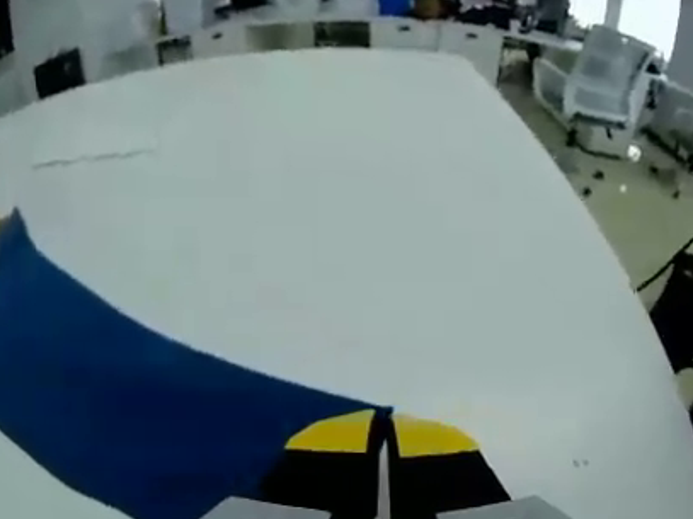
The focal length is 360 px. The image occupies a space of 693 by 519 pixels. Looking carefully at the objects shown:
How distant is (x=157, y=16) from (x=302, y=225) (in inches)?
109.65

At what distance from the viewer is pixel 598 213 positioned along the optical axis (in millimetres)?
1531

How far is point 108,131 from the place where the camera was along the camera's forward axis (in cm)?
46.9

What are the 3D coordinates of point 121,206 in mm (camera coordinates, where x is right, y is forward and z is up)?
(-216, 296, 49)

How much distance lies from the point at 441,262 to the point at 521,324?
0.066 m

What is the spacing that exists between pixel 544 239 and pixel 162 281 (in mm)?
275

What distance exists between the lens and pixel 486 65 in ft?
6.027

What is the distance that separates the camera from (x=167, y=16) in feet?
6.011

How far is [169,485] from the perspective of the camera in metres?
0.123

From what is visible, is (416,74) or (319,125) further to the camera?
(416,74)

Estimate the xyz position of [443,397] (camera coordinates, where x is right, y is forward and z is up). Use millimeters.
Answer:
(45, 158, -66)

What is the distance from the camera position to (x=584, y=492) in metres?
0.111

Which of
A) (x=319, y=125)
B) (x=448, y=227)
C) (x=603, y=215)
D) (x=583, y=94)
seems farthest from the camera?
(x=603, y=215)

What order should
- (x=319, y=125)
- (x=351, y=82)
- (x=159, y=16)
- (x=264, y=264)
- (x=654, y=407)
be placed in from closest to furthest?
(x=654, y=407) → (x=264, y=264) → (x=319, y=125) → (x=351, y=82) → (x=159, y=16)

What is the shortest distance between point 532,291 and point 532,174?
0.551ft

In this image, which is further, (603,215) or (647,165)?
(647,165)

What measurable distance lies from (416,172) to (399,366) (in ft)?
0.651

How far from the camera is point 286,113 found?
1.470 feet

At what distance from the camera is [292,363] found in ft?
0.577

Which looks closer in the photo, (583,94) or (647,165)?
(583,94)

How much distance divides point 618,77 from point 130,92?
2.092 m

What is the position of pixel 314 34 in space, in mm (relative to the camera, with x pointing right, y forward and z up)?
(-488, 4049, 2912)

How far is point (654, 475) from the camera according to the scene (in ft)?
0.344
